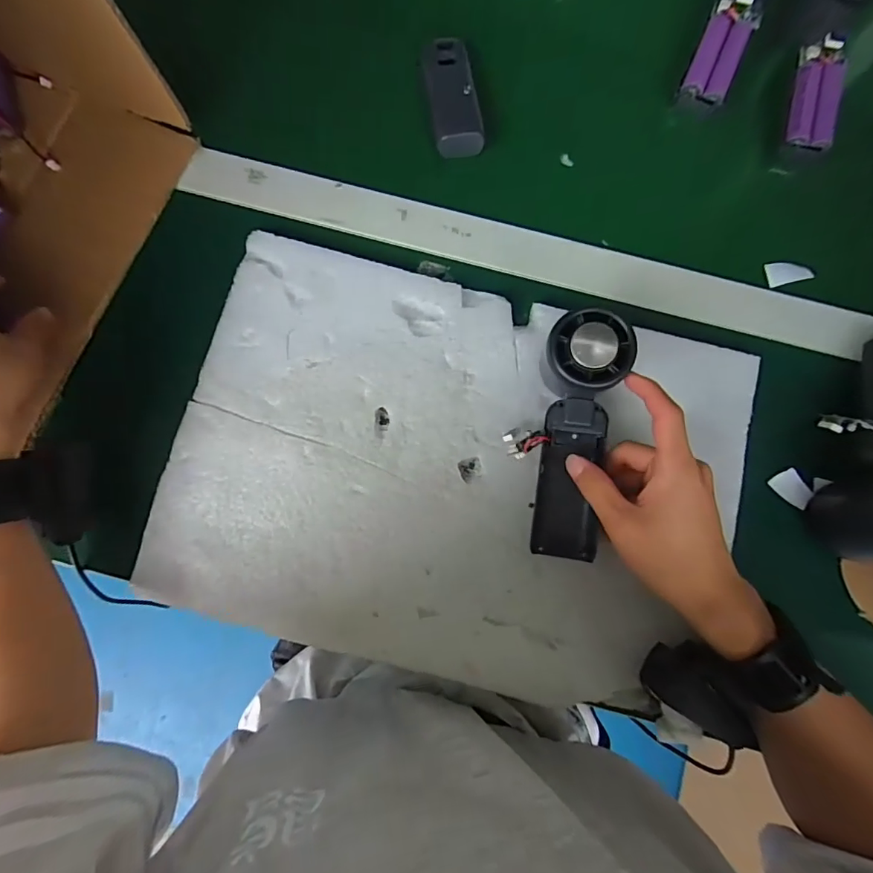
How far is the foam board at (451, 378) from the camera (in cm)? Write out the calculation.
Edge pixels: (189, 398), (733, 536)
Real size ≈ 39.8 cm
Apparent size = √((733 - 189)² + (536 - 398)²) = 561 px
Focal length ≈ 470 px
Depth = focal length · real size / apparent size = 470 · 39.8 / 561 = 33.3 cm
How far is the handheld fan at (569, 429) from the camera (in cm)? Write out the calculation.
Edge pixels: (589, 308), (540, 555)
Real size ≈ 17.1 cm
Apparent size = √((589 - 540)² + (555 - 308)²) = 252 px
Depth = focal length · real size / apparent size = 470 · 17.1 / 252 = 31.9 cm
